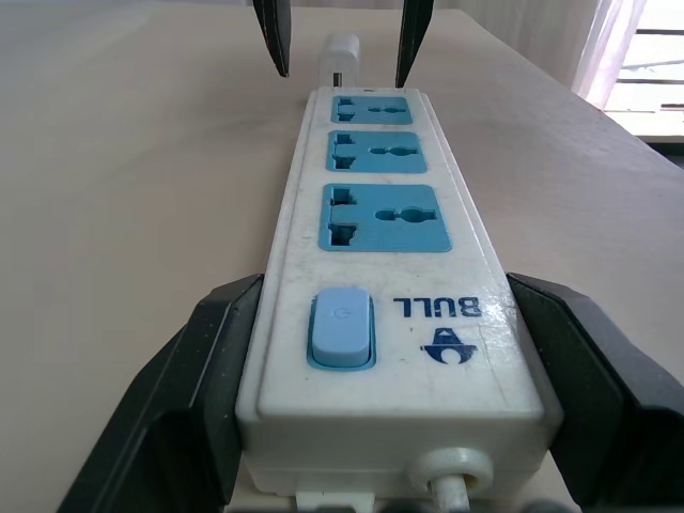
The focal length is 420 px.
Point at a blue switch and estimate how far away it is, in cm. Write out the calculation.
Pixel: (342, 327)
Edges: (308, 328), (374, 328)
Size in the image = 374 - 308 = 66 px
Physical size ≈ 1.3 cm
Depth = focal length × physical size / size in the image = 420 × 1.3 / 66 = 8.3 cm
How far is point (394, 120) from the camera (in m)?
0.175
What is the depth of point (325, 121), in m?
0.173
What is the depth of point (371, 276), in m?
0.096
